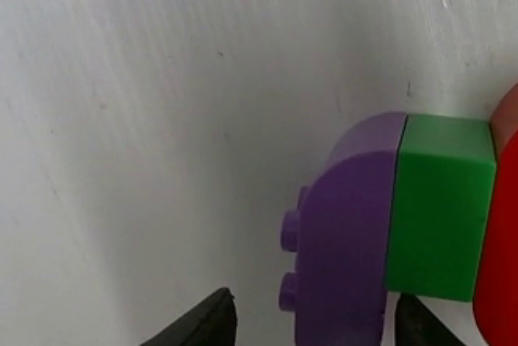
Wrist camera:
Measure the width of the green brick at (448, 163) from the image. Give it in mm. 19 mm.
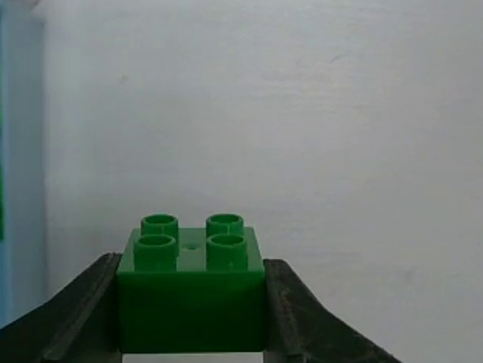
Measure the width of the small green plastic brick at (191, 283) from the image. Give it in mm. 30 mm.
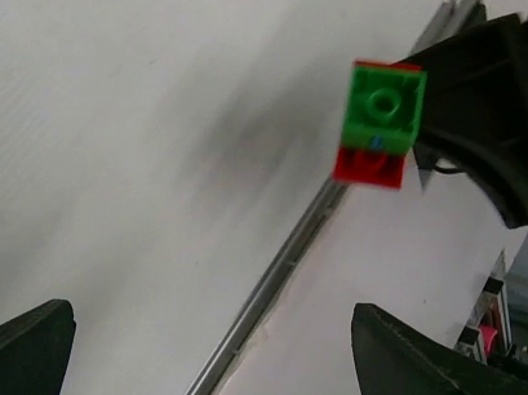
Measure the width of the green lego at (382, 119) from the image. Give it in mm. 32 mm.
